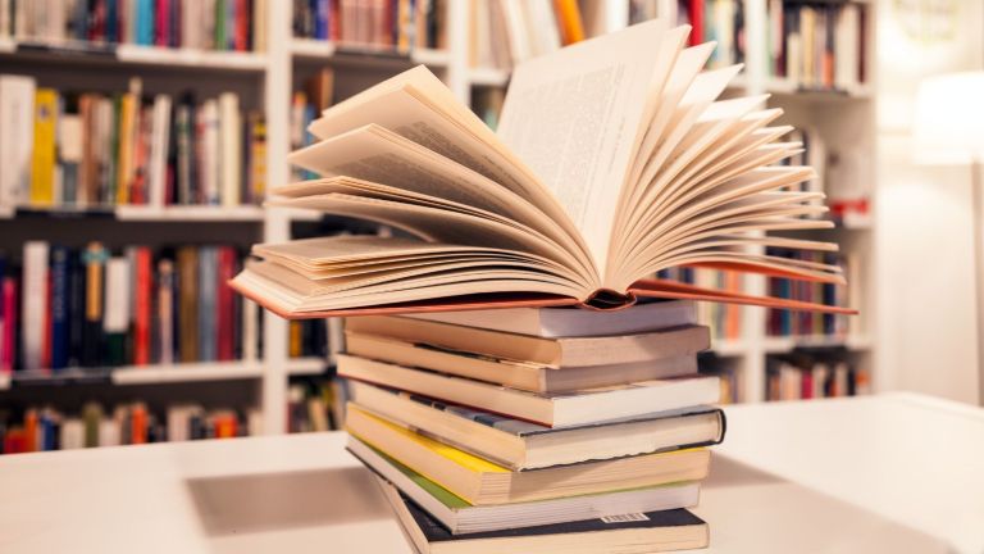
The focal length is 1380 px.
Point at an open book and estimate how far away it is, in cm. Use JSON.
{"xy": [546, 189], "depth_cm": 63.2}
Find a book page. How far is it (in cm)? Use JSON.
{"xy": [428, 178], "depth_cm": 66.2}
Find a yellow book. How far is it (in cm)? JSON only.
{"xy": [527, 482], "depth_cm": 63.1}
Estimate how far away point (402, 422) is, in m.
0.687
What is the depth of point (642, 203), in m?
0.648
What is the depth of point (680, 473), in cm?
65.5
